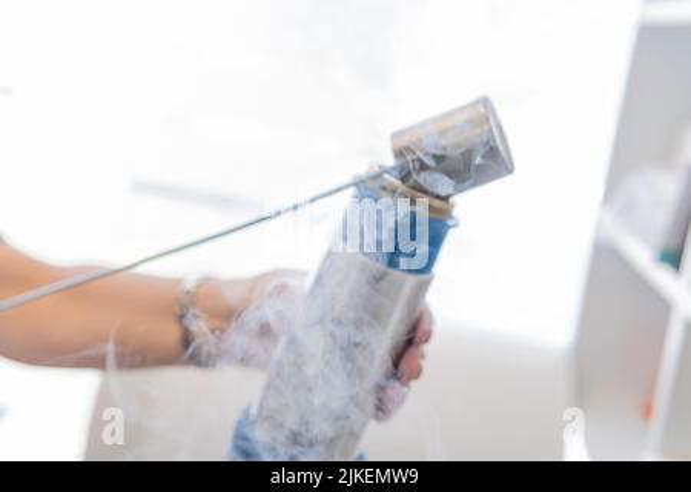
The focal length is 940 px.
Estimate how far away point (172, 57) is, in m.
0.699
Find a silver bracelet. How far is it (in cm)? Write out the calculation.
Location: (195, 326)
Endpoints: (186, 279), (204, 366)
Span in the image = √((204 − 186)² + (366 − 279)²) = 89 px
Real span ≈ 6.3 cm
Distance from the camera = focal length × real span ÷ span in the image = 940 × 6.3 ÷ 89 = 66.5 cm
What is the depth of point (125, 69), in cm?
69.2
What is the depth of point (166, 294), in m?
0.673
